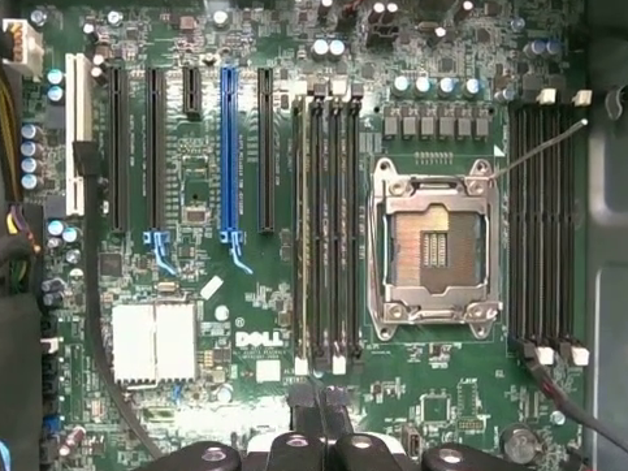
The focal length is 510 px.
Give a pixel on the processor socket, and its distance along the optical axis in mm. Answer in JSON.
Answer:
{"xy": [434, 232], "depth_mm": 294}

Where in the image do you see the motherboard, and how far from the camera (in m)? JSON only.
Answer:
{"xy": [258, 357], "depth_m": 0.286}

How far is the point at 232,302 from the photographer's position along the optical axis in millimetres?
284

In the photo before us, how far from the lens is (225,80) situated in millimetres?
276

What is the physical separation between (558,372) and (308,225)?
17.0 centimetres

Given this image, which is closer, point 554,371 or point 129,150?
point 129,150

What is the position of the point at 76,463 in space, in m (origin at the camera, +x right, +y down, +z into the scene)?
(-0.133, 0.128, 0.275)

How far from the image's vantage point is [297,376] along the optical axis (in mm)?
287

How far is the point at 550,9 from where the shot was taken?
12.02 inches

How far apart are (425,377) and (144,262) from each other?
172 millimetres

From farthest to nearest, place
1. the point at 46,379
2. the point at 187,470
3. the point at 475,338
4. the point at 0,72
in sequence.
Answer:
the point at 475,338 → the point at 46,379 → the point at 0,72 → the point at 187,470

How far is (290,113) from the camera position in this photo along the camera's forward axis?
0.944 ft

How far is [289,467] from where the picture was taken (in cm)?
9.5

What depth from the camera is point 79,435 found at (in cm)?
27.3

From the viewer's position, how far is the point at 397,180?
0.287 metres

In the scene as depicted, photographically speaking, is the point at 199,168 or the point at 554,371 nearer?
the point at 199,168

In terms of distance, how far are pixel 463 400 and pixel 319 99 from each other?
188 mm

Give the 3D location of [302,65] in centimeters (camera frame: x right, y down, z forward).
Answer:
(-0.7, -9.5, 28.9)

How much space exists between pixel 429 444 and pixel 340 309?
0.095m
